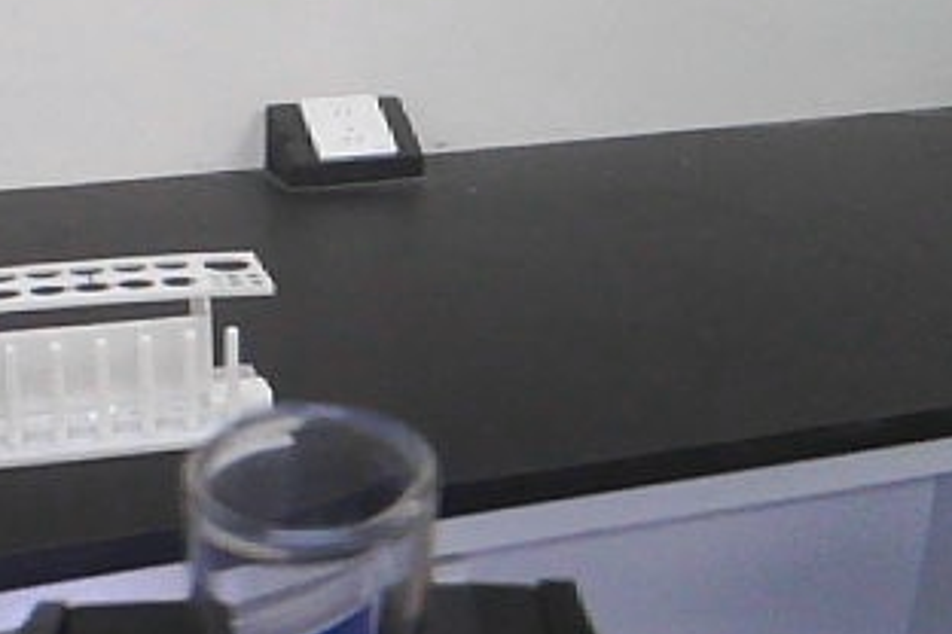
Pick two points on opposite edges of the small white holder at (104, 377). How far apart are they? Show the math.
Physical span ≈ 12.8 cm
Endpoints: (92, 260), (112, 454)
Span in pixels = √((112 − 92)² + (454 − 260)²) = 195 px
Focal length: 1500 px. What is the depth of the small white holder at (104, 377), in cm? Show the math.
Depth = focal length × physical span ÷ span in pixels = 1500 × 12.8 ÷ 195 = 98.5 cm
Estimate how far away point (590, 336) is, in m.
1.116
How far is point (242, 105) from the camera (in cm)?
155.3
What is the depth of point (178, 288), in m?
0.945
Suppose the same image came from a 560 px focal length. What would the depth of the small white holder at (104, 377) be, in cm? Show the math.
Depth = focal length × physical span ÷ span in pixels = 560 × 12.8 ÷ 195 = 36.8 cm
